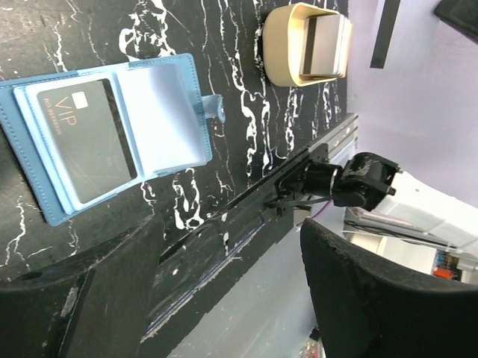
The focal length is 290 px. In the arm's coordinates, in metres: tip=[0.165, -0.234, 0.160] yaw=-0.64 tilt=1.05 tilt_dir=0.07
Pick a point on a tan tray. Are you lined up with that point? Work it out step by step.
Tan tray: pixel (284, 26)
Going straight down, the gripper lands at: (95, 176)
Offset right in the image: about 0.237 m
Offset up in the image: about 0.145 m
Image right, in the arm's axes = (cos(yaw), sin(yaw)) = (cos(-0.64), sin(-0.64)) = (0.802, -0.597)
Image up, in the arm's axes = (-sin(yaw), cos(yaw)) = (0.597, 0.802)
Move = offset right * image right + offset up * image up = 0.237 * (0.802, -0.597) + 0.145 * (0.597, 0.802) = (0.277, -0.025) m
New position = tip + move = (0.165, -0.234) + (0.277, -0.025) = (0.442, -0.259) m
Length of the move = sqrt(0.277^2 + (-0.025)^2) = 0.278 m
Lined up (within 0.02 m)? 0.278 >= 0.02, so no
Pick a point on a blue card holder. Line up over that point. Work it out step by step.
Blue card holder: pixel (161, 111)
Going straight down, the gripper lands at: (95, 176)
Offset right in the image: about 0.056 m
Offset up in the image: about 0.049 m
Image right, in the arm's axes = (cos(yaw), sin(yaw)) = (cos(-0.64), sin(-0.64)) = (0.802, -0.597)
Image up, in the arm's axes = (-sin(yaw), cos(yaw)) = (0.597, 0.802)
Move = offset right * image right + offset up * image up = 0.056 * (0.802, -0.597) + 0.049 * (0.597, 0.802) = (0.074, 0.006) m
New position = tip + move = (0.165, -0.234) + (0.074, 0.006) = (0.239, -0.228) m
Length of the move = sqrt(0.074^2 + 0.006^2) = 0.074 m
Lined up before the move (within 0.02 m)? 0.074 >= 0.02, so no
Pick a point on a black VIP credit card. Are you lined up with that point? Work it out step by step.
Black VIP credit card: pixel (82, 115)
Going straight down, the gripper lands at: (95, 176)
Offset right in the image: about -0.004 m
Offset up in the image: about 0.047 m
Image right, in the arm's axes = (cos(yaw), sin(yaw)) = (cos(-0.64), sin(-0.64)) = (0.802, -0.597)
Image up, in the arm's axes = (-sin(yaw), cos(yaw)) = (0.597, 0.802)
Move = offset right * image right + offset up * image up = -0.004 * (0.802, -0.597) + 0.047 * (0.597, 0.802) = (0.025, 0.040) m
New position = tip + move = (0.165, -0.234) + (0.025, 0.040) = (0.190, -0.194) m
Length of the move = sqrt(0.025^2 + 0.040^2) = 0.047 m
Lined up (within 0.02 m)? 0.047 >= 0.02, so no
